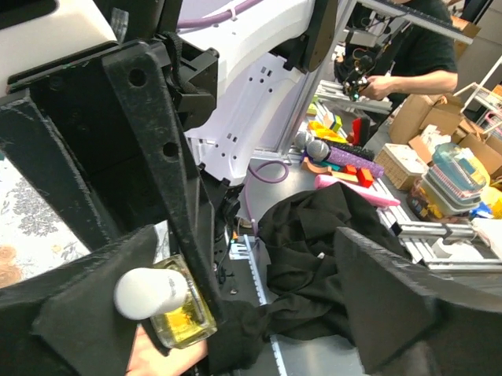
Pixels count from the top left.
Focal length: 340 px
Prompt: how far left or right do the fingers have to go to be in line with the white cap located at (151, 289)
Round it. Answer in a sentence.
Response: The TCP must translate sideways to align with the white cap located at (151, 289), by 0.03 meters left.

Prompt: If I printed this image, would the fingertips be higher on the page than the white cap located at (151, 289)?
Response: Yes.

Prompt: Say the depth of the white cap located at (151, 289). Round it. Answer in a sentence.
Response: The white cap located at (151, 289) sits 0.11 meters from the camera.

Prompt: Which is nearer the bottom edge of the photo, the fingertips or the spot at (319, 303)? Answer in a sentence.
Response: The spot at (319, 303) is nearer the bottom of the photo than the fingertips.

